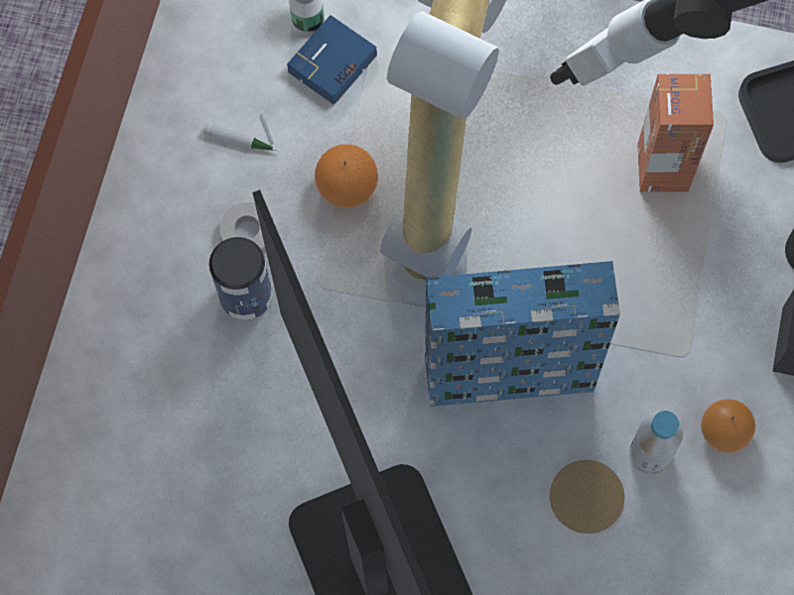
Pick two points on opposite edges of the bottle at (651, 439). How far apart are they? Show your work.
Actual size ≈ 4.8 cm
Edge pixels: (637, 432), (675, 451)
Size in the image = √((675 − 637)² + (451 − 432)²) = 42 px
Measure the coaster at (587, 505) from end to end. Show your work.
Actual size ≈ 8.7 cm
Edge pixels: (587, 460), (587, 533)
Size in the image = 533 − 460 = 73 px
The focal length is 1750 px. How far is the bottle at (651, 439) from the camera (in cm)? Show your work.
Depth = focal length × actual size / size in the image = 1750 × 4.8 / 42 = 200.0 cm
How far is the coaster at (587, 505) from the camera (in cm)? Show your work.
Depth = focal length × actual size / size in the image = 1750 × 8.7 / 73 = 208.6 cm
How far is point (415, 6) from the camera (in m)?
2.306
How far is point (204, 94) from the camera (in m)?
2.267
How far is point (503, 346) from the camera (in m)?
1.921
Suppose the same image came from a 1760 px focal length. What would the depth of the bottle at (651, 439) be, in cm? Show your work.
Depth = focal length × actual size / size in the image = 1760 × 4.8 / 42 = 201.1 cm
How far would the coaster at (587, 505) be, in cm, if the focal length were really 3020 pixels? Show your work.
Depth = focal length × actual size / size in the image = 3020 × 8.7 / 73 = 359.9 cm
